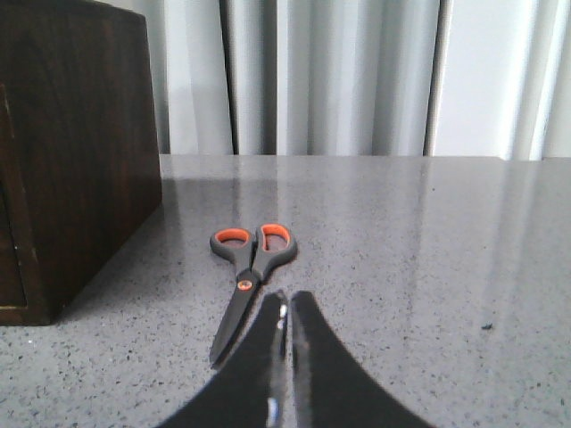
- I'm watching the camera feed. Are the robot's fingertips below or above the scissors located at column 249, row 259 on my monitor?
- Below.
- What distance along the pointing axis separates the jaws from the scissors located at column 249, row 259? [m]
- 0.227 meters.
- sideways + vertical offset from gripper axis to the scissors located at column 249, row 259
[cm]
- 3.0 centimeters to the left, 10.0 centimeters down.
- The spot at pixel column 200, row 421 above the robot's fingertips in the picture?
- No.
